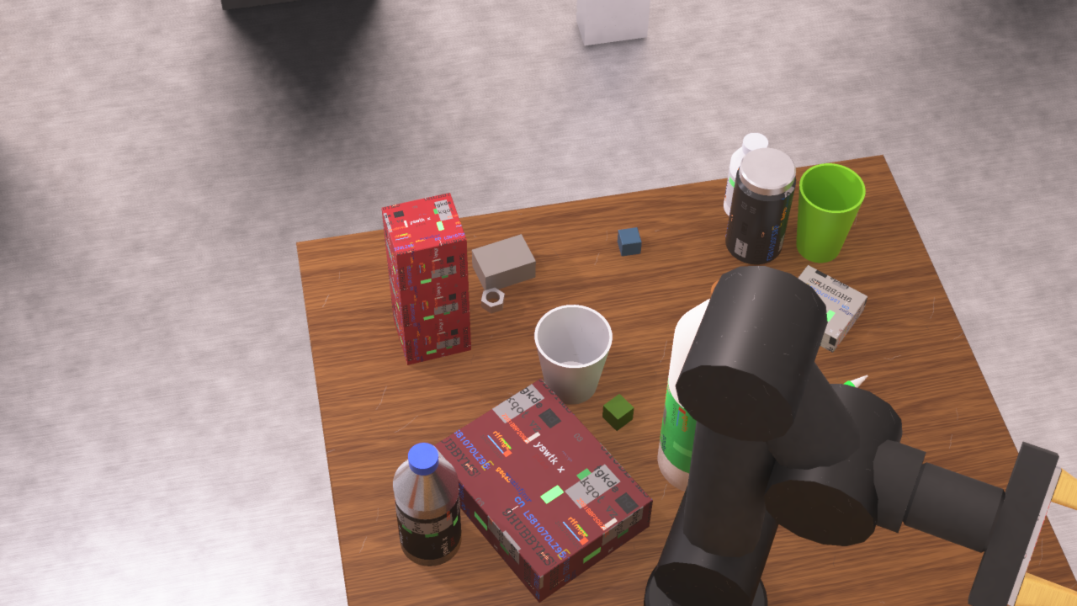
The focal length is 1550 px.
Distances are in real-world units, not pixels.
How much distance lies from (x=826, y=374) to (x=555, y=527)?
0.40 metres

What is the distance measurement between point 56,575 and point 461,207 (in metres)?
1.04

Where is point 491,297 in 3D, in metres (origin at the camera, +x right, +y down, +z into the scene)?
(-0.056, -0.007, 1.870)

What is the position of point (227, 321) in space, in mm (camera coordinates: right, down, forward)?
(-585, 36, 2922)

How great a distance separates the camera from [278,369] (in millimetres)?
2859

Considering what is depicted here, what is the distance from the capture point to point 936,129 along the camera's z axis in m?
3.24

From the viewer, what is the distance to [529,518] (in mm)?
1625

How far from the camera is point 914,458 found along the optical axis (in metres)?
1.31

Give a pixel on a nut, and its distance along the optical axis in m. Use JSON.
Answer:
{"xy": [492, 295], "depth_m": 1.866}

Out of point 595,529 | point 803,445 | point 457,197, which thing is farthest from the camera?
point 457,197

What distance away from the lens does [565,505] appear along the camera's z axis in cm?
163.5

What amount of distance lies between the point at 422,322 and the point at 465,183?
4.612 ft

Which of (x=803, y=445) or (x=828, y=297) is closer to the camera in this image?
(x=803, y=445)

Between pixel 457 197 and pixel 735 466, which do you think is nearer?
pixel 735 466

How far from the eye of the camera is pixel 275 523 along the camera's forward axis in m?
2.67

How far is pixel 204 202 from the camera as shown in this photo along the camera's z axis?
3.10 metres

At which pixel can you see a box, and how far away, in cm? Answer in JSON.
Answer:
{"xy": [543, 489], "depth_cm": 164.7}

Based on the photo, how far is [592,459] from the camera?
5.476ft

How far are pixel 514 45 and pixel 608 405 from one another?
176.5cm
